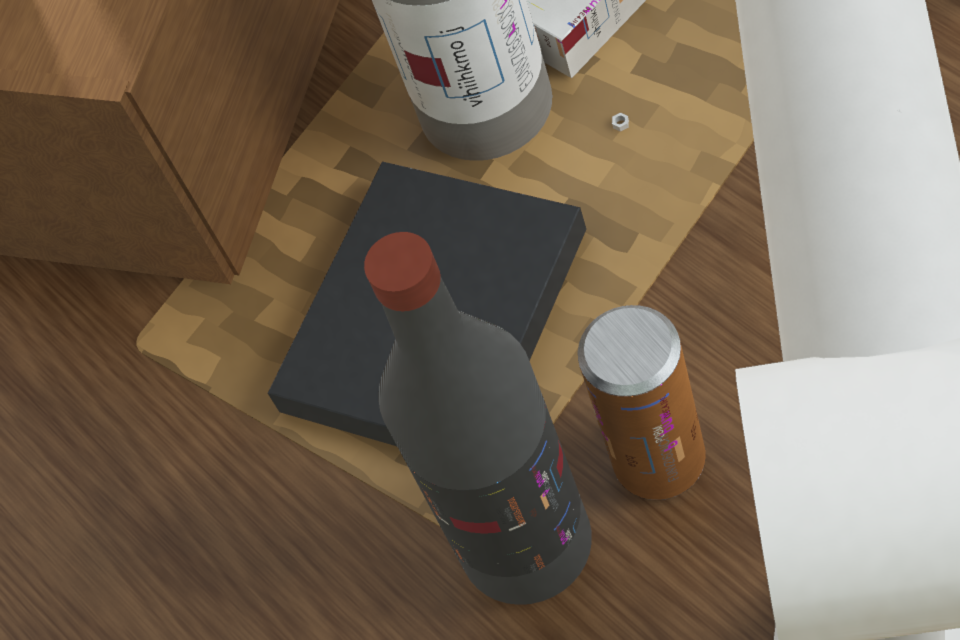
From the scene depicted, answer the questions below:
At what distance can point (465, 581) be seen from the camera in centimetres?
106.8

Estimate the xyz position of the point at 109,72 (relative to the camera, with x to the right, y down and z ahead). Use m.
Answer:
(-0.205, -0.137, 1.051)

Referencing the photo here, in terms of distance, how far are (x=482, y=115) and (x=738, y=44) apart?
0.581 feet

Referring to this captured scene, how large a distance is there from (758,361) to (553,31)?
0.256 m

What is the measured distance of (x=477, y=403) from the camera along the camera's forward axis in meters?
0.880

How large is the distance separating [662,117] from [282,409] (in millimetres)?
302

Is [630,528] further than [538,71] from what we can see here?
No

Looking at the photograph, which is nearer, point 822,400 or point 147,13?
point 822,400

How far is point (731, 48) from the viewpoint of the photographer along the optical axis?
1215 mm

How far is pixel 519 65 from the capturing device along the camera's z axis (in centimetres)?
115.5

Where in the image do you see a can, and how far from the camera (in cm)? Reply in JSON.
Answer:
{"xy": [643, 401], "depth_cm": 96.5}

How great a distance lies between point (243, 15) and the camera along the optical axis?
1.164 metres

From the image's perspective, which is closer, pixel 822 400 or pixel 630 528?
pixel 822 400

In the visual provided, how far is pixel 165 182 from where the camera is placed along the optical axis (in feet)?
3.628

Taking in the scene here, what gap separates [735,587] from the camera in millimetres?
1034

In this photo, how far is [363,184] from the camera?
4.004 feet

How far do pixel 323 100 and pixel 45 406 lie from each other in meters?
0.272

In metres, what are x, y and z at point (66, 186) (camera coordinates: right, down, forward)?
(-0.249, -0.080, 1.142)
